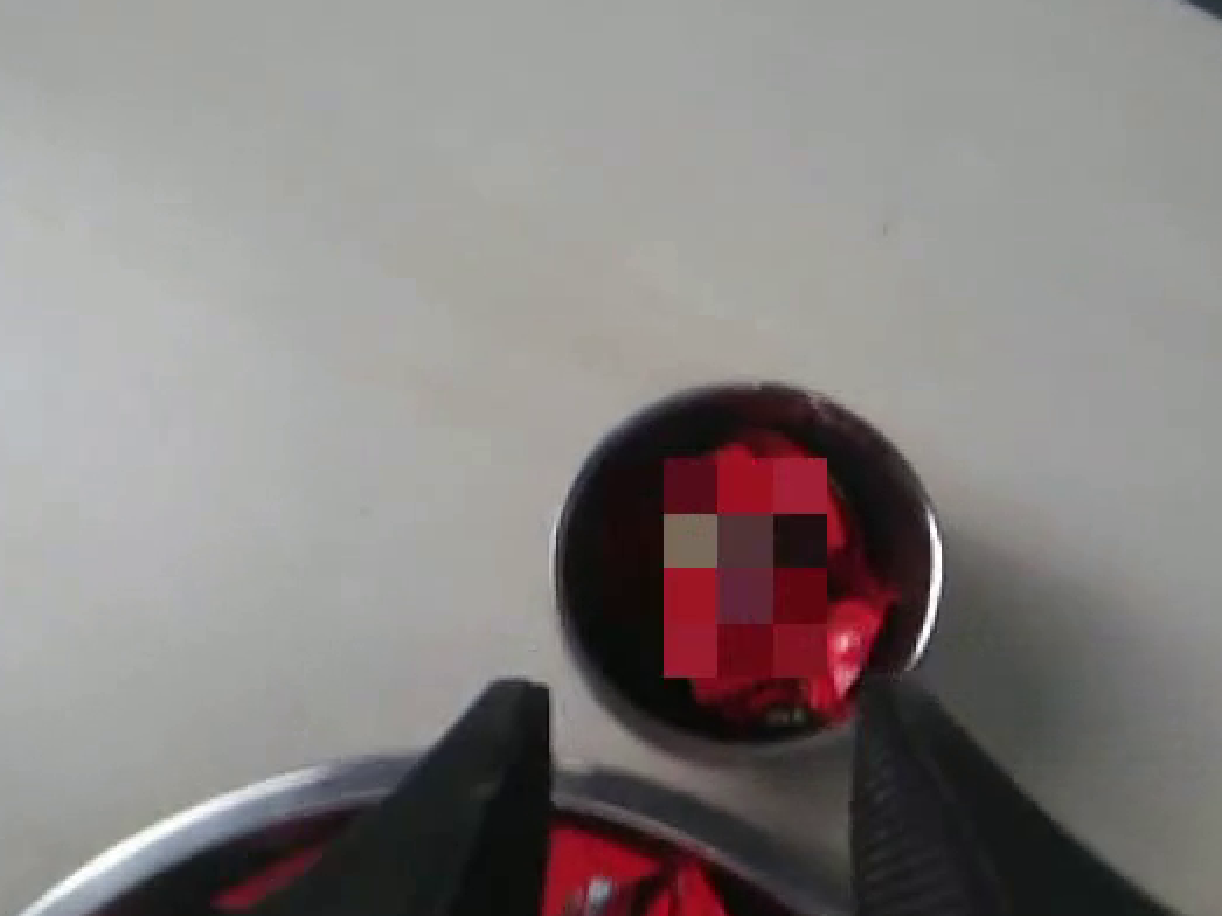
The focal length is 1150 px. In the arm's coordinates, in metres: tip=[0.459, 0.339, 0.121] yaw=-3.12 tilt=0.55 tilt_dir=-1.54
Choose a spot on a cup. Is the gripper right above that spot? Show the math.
Cup: at (582, 622)
Where the gripper would land: (700, 727)
Error right in the picture ≈ -0.021 m
Error up in the picture ≈ 0.016 m
Picture right, in the arm's axes = (cos(yaw), sin(yaw)) = (cos(-3.12), sin(-3.12)) = (-1.000, -0.022)
Picture up, in the arm's axes = (-sin(yaw), cos(yaw)) = (0.022, -1.000)
Move = error right · picture right + error up · picture up = -0.021 · (-1.000, -0.022) + 0.016 · (0.022, -1.000) = (0.021, -0.016) m
New position = tip + move = (0.459, 0.339) + (0.021, -0.016) = (0.480, 0.323) m
Distance to move = √(0.021² + (-0.016)²) = 0.026 m
Lined up (within 0.02 m)? 0.026 ≥ 0.02, so no
